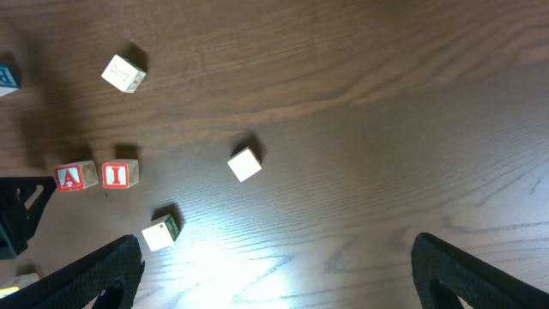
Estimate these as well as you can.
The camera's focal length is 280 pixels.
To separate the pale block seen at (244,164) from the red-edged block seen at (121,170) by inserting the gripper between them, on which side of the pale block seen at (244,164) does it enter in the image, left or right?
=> left
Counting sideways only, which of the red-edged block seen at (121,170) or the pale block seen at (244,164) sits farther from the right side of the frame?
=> the red-edged block
